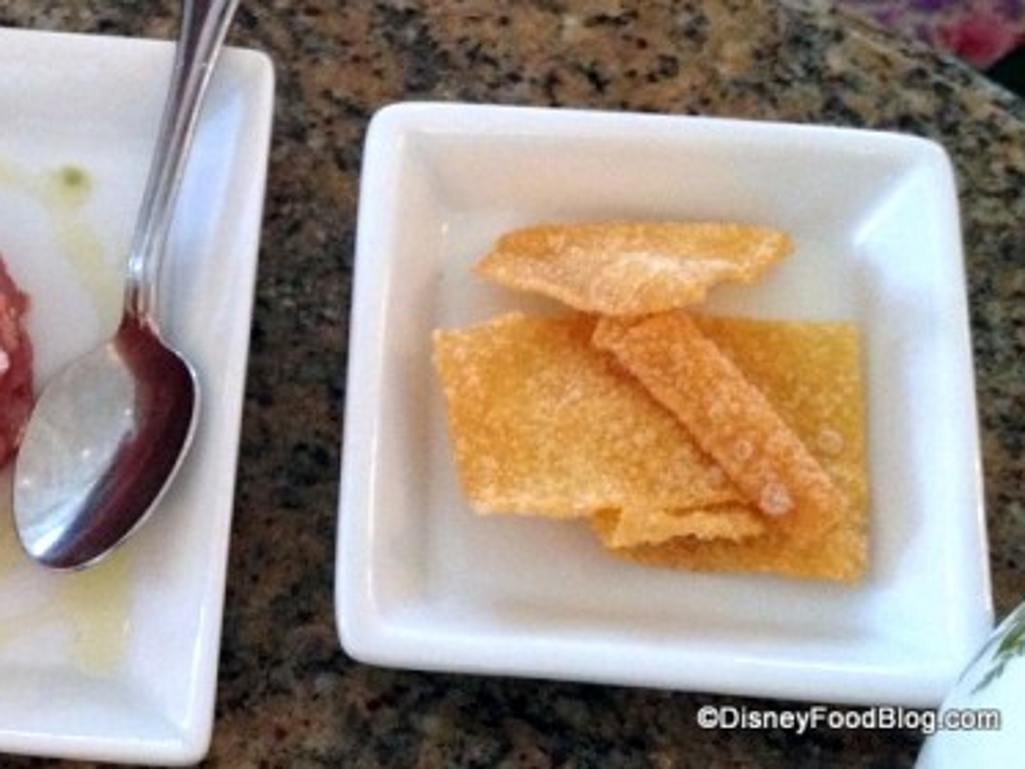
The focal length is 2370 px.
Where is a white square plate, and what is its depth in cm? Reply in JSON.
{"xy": [559, 567], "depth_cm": 47.8}
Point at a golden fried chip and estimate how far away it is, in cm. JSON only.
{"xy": [633, 262], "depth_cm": 48.3}
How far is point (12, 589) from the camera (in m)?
0.487
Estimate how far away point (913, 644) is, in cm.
45.2
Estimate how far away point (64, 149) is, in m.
0.534
